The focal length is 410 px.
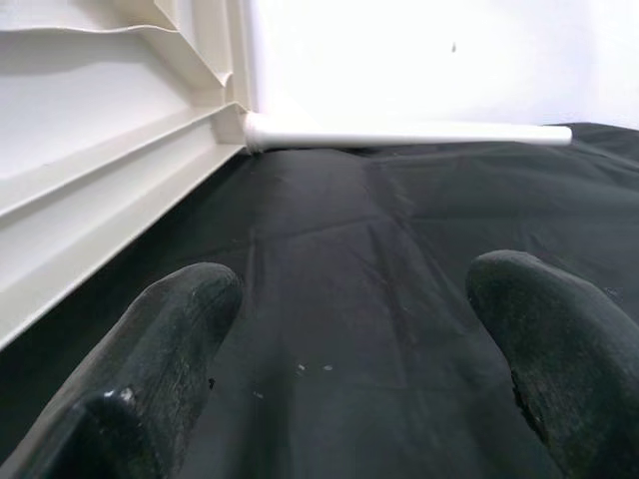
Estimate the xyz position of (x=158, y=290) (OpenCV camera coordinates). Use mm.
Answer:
(-32, 11, 78)

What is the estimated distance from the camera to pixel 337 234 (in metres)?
0.338

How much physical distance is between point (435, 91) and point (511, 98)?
10.5 centimetres

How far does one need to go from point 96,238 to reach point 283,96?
34.5cm

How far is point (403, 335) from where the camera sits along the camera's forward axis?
0.740 ft

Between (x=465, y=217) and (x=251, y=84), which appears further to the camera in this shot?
(x=251, y=84)

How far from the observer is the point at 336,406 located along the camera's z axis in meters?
0.182

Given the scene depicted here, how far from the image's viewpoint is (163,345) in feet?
0.215

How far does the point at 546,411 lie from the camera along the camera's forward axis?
0.241 feet

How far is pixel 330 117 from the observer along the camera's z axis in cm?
54.9

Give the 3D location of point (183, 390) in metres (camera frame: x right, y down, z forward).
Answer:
(-0.024, 0.027, 0.070)

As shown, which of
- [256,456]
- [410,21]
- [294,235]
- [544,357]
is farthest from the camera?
[410,21]

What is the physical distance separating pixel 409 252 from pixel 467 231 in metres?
0.066

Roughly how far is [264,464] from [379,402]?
57mm

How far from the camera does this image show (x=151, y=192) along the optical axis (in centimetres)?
33.7

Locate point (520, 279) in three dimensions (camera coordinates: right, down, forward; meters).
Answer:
(0.041, 0.009, 0.082)

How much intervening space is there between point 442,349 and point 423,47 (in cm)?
43.8

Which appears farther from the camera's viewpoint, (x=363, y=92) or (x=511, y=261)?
(x=363, y=92)

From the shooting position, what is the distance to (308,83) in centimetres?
53.1

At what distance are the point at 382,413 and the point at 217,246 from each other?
194mm

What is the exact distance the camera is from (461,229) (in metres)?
0.340

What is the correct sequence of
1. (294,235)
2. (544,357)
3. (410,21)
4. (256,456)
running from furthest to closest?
1. (410,21)
2. (294,235)
3. (256,456)
4. (544,357)
